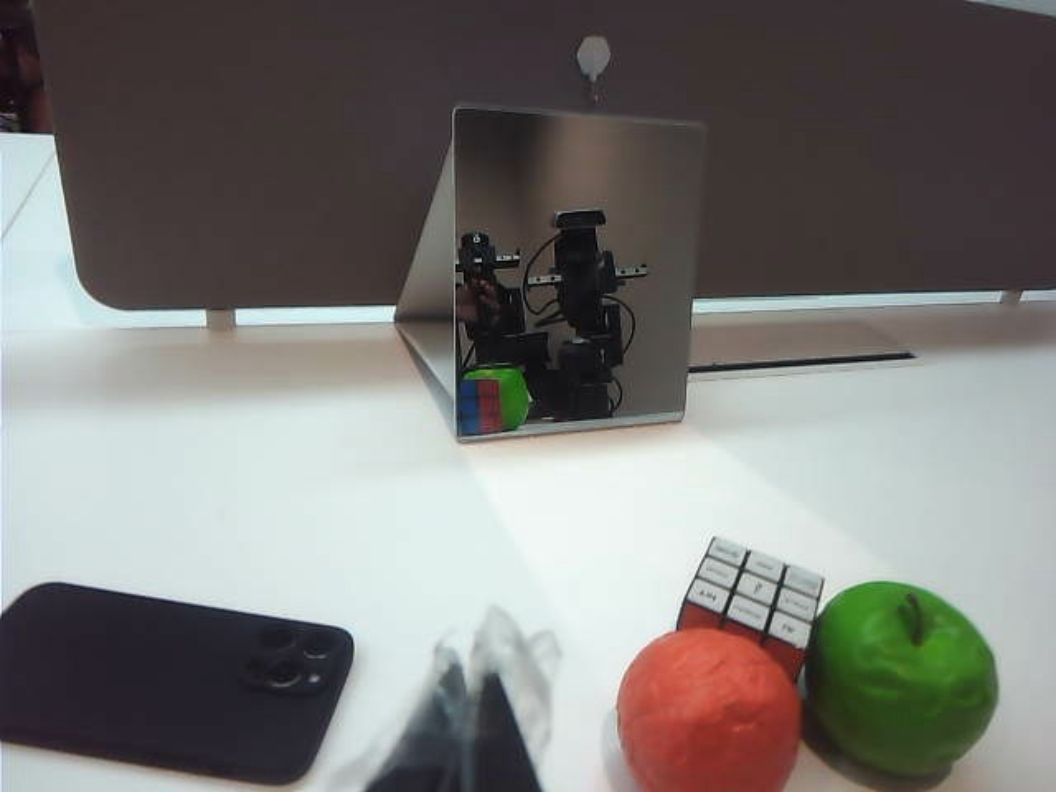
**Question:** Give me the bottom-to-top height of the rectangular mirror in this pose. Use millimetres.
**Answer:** 213 millimeters

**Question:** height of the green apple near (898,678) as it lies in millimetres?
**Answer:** 71 millimeters

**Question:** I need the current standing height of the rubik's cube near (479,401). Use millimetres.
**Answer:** 40 millimeters

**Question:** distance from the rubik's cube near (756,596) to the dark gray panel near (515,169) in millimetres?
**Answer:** 321 millimeters

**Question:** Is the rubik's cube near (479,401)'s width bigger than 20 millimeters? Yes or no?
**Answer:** yes

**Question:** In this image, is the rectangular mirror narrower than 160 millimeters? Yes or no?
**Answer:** no

